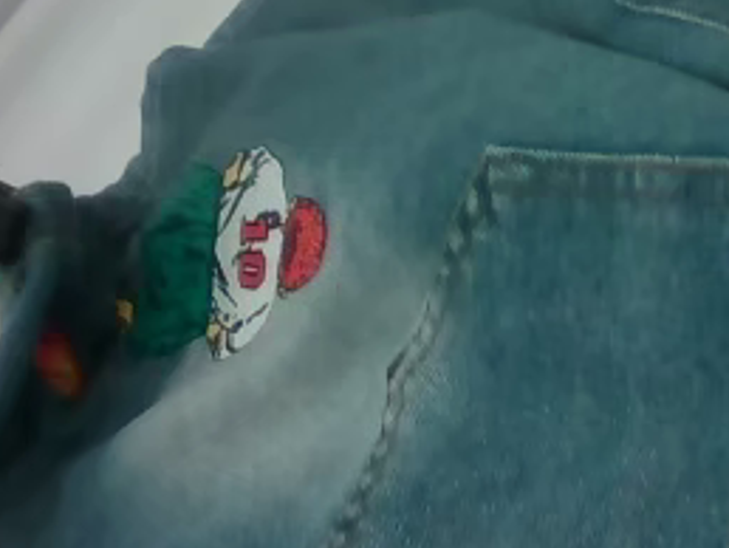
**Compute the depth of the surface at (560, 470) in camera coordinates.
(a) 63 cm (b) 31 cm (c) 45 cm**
b

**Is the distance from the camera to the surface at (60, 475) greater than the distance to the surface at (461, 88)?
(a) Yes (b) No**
a

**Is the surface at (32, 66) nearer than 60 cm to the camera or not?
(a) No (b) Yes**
a

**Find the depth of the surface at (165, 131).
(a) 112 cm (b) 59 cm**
b

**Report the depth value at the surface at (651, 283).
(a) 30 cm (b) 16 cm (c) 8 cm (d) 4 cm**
a

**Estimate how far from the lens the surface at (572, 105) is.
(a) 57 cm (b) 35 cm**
b

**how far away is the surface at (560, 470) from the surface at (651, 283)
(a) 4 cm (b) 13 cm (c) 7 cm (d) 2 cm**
a

